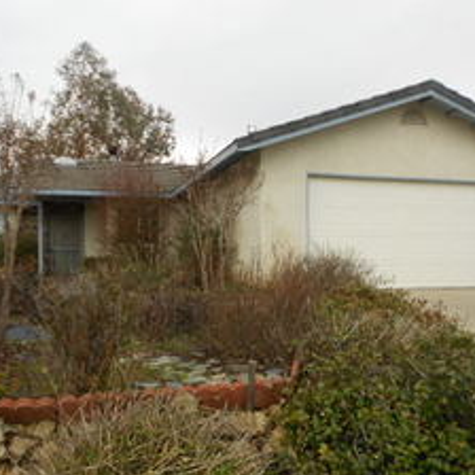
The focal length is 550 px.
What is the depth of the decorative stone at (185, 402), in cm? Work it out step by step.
Endpoints: (172, 402), (197, 402)
Actual size ~ 17.1 cm
Size in the image = 197 - 172 = 25 px
Distance = focal length * actual size / size in the image = 550 * 17.1 / 25 = 376.2 cm
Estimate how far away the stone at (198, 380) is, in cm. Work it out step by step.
Endpoints: (185, 383), (208, 380)
Actual size ~ 16.2 cm
Size in the image = sqrt((208 - 185)**2 + (383 - 380)**2) = 23 px
Distance = focal length * actual size / size in the image = 550 * 16.2 / 23 = 387.4 cm
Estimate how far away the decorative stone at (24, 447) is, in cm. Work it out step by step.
Endpoints: (9, 442), (38, 442)
Actual size ~ 18.4 cm
Size in the image = 38 - 9 = 29 px
Distance = focal length * actual size / size in the image = 550 * 18.4 / 29 = 349.0 cm
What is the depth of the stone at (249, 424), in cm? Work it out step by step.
Endpoints: (230, 423), (267, 422)
Actual size ~ 24.0 cm
Size in the image = sqrt((267 - 230)**2 + (423 - 422)**2) = 37 px
Distance = focal length * actual size / size in the image = 550 * 24.0 / 37 = 356.8 cm
